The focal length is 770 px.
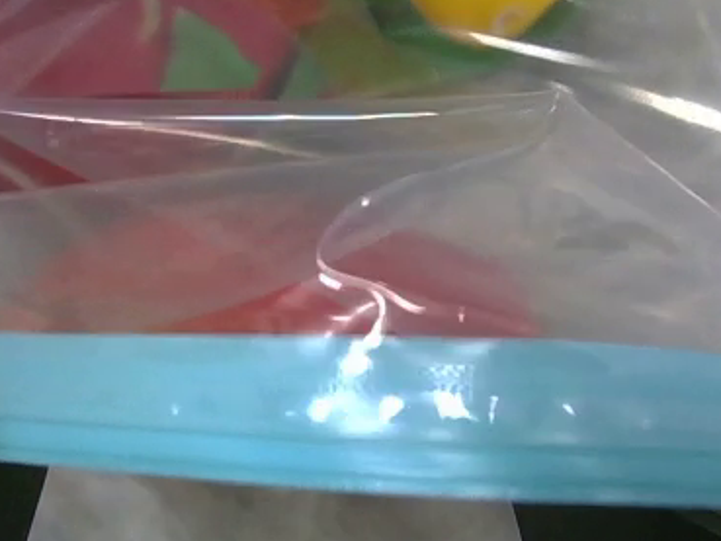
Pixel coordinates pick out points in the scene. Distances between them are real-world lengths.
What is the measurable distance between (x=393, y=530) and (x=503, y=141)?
99 millimetres

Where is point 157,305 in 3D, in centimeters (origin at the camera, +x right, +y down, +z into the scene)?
(-4.8, 0.8, 17.9)

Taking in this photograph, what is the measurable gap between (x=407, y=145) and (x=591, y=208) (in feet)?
0.15

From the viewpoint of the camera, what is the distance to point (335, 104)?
19.0 cm

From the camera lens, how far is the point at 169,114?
182 mm

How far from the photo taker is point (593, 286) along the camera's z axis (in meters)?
0.19

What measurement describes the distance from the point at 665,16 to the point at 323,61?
0.289 ft

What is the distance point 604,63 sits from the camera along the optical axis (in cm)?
20.0

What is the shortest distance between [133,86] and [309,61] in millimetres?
42

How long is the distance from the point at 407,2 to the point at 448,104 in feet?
0.17

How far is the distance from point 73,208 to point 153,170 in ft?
0.07

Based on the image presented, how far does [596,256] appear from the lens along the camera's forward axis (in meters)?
0.19

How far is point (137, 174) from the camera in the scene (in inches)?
7.23

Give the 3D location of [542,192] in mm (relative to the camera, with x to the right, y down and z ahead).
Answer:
(44, -19, 193)

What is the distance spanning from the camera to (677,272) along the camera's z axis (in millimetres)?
190

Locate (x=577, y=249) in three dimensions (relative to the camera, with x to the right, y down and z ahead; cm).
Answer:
(5.2, -0.5, 19.1)

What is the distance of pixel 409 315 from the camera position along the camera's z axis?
18.8cm

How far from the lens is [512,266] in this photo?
0.19m
